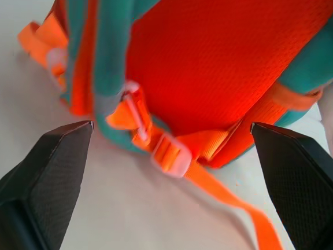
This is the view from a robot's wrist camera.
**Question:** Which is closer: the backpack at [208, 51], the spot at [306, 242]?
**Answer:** the spot at [306, 242]

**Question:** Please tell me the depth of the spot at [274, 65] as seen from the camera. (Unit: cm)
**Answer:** 11.8 cm

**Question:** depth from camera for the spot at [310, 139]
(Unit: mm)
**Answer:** 75 mm

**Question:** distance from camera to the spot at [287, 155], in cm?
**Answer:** 7.6 cm

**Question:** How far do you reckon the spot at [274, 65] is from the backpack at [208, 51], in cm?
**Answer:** 3.5 cm

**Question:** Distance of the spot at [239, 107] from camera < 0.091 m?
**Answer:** no

